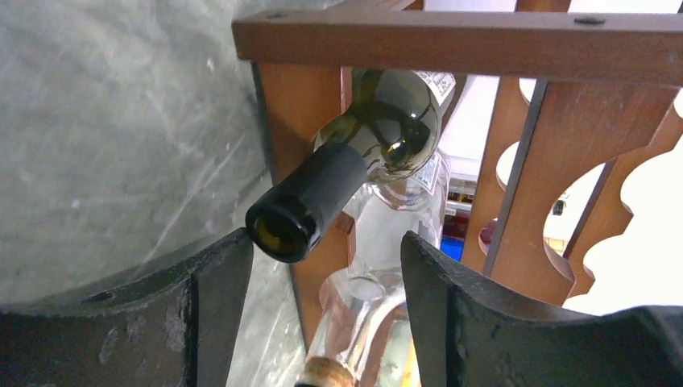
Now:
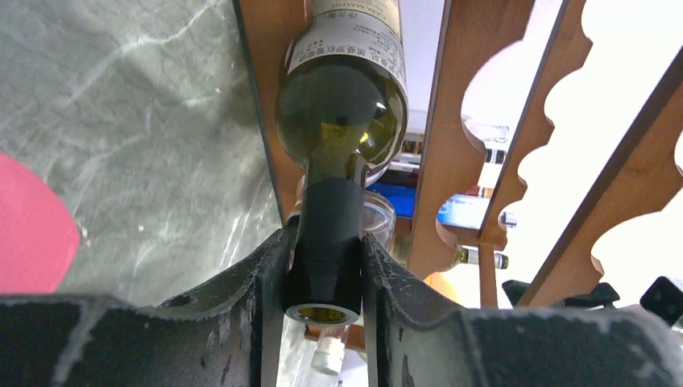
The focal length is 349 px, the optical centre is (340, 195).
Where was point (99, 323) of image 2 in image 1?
on the gripper
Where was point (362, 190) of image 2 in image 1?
moved
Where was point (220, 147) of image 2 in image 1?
hidden
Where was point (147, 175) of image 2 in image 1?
out of view
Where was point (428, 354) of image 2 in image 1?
on the gripper
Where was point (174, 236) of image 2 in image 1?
out of view
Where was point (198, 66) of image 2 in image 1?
hidden
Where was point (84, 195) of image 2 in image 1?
out of view
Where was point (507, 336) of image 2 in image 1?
on the gripper
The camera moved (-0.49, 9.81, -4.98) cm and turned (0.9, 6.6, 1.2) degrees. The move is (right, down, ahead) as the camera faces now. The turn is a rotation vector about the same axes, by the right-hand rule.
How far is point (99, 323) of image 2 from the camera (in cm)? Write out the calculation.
Same point in image 1: it moves with the camera, so can't triangulate
Estimated depth ≈ 3.8 cm
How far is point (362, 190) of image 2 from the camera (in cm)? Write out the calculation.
Same point in image 1: it moved, so can't triangulate
Estimated depth ≈ 15.9 cm
